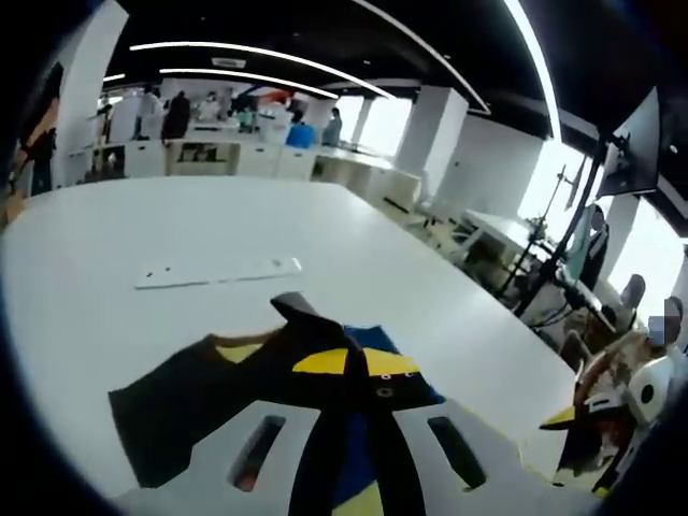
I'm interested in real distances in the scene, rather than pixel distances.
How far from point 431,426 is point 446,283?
1.625 feet

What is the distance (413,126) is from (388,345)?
4371 mm

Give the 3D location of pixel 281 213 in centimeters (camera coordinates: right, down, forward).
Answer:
(-19.0, -10.8, 57.5)

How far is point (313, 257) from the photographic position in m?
0.443

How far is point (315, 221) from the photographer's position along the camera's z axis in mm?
591

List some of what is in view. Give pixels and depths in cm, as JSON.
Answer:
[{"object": "garment", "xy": [403, 371], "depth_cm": 9.2}, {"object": "pale strip", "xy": [215, 272], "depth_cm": 31.6}]

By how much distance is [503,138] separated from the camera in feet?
10.734

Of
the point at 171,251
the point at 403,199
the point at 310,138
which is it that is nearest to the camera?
the point at 171,251

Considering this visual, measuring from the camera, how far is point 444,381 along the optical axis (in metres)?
0.264

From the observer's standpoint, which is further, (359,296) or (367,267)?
(367,267)

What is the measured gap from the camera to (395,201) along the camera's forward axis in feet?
10.672

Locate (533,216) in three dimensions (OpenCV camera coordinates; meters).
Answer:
(3.209, -0.669, 3.092)

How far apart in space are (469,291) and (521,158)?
167.45 inches

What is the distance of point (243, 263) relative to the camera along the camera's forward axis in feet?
1.177

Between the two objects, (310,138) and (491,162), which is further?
(491,162)

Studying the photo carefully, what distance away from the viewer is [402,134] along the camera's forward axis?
4363mm

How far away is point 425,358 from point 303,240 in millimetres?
341

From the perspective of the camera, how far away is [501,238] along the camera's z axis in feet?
5.380
